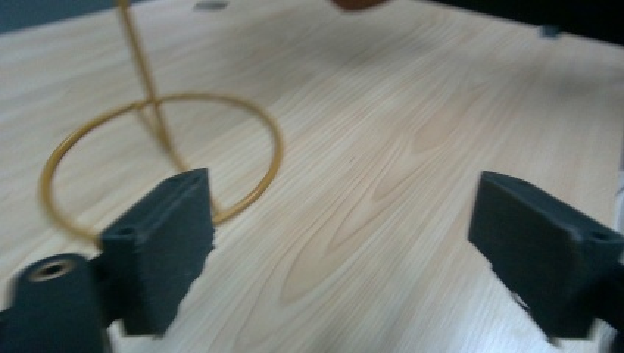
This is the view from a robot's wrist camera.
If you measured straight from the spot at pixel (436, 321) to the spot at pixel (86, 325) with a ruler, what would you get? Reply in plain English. ~14.1 cm
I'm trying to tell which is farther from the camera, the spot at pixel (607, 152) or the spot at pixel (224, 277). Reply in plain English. The spot at pixel (607, 152) is further.
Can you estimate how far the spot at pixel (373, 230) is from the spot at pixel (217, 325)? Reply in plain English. Close to 9.5 cm.
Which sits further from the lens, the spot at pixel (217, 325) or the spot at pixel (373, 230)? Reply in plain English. That would be the spot at pixel (373, 230).
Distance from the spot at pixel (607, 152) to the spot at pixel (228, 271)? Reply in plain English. roughly 28.4 cm
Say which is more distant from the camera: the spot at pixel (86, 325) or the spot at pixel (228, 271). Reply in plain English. Looks like the spot at pixel (228, 271).
